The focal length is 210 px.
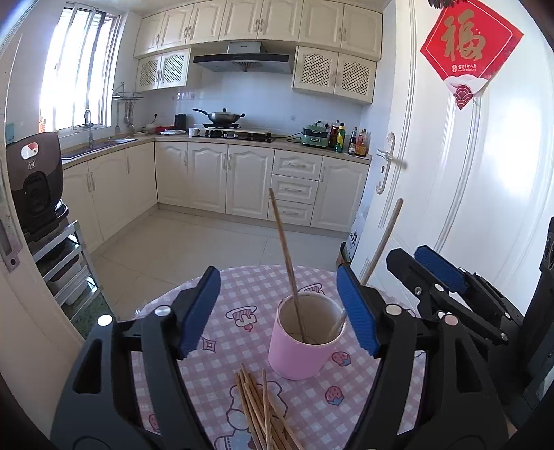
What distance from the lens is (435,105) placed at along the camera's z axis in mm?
448

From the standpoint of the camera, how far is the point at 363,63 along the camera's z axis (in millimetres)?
1504

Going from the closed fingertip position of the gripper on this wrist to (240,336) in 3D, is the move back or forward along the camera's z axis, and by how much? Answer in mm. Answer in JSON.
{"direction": "forward", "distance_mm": 151}

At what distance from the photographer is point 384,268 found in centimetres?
69.8

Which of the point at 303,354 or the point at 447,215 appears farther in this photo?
the point at 447,215

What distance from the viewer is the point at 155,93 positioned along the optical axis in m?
2.014

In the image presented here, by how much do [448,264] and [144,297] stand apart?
4.590ft

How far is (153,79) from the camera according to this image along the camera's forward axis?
1.722m

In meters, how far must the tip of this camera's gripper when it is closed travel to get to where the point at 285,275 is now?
0.309

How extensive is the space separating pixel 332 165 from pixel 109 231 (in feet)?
6.346

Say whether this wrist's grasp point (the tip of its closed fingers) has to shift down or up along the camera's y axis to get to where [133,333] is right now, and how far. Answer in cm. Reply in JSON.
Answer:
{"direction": "down", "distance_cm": 1.7}

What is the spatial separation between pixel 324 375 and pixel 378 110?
1851 millimetres

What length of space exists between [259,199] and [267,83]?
1.219m

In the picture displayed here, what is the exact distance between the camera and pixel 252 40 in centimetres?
145.7

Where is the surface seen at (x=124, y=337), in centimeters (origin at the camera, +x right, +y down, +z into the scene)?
(-6.6, 5.3, 6.2)

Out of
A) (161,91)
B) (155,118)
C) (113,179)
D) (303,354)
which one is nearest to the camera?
(303,354)

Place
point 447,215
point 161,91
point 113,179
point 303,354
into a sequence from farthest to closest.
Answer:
1. point 161,91
2. point 113,179
3. point 447,215
4. point 303,354

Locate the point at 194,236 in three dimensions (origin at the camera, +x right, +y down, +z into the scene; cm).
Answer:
(-71.5, 19.9, 170.3)

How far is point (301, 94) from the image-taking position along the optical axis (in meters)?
1.943

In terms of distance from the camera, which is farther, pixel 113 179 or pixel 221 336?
pixel 113 179

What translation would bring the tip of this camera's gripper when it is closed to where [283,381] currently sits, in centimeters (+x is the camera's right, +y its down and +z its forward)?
(0.6, 19.0, 9.0)

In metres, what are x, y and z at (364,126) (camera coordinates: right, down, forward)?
(0.832, -0.852, 1.852)

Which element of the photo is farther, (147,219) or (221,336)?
(147,219)

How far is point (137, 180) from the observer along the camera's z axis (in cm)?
163.5

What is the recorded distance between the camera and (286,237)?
1894 millimetres

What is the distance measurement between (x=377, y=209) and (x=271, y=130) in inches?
64.69

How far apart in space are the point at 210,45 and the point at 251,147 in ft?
3.915
